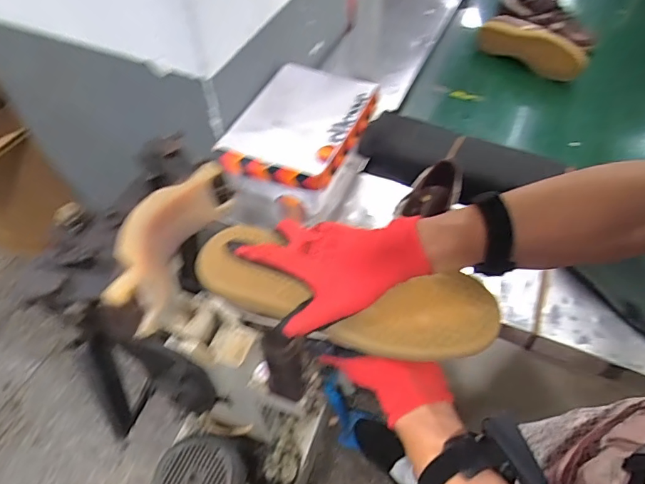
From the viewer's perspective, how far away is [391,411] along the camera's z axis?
0.451m

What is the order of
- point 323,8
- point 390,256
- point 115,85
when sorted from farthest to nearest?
point 323,8, point 115,85, point 390,256

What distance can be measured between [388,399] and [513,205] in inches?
8.67

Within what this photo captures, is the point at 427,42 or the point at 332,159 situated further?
the point at 427,42

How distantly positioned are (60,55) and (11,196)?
0.758 m

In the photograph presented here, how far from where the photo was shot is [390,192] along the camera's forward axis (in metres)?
0.974

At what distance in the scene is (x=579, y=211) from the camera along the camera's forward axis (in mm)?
363

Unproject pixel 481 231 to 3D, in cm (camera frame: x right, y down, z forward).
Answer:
(13.4, -0.9, 38.4)

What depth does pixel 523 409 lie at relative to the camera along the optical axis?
103.8 centimetres

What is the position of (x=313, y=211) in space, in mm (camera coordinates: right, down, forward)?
(-17, -62, 932)

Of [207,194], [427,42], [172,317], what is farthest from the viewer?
[427,42]

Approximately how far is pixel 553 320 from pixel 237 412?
0.637 meters

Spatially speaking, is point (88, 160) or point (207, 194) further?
point (88, 160)

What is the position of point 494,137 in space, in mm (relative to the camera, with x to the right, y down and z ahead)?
(452, -273, 1199)

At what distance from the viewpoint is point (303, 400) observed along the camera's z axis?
0.745 m

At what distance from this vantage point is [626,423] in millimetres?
459

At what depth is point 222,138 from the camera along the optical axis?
2.938 ft

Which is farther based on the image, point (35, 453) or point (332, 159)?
point (35, 453)

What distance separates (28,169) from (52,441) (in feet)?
2.651

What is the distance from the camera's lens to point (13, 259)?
1755mm

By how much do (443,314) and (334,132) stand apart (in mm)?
566

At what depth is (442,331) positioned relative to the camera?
418mm

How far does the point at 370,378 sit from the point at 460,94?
3.077ft
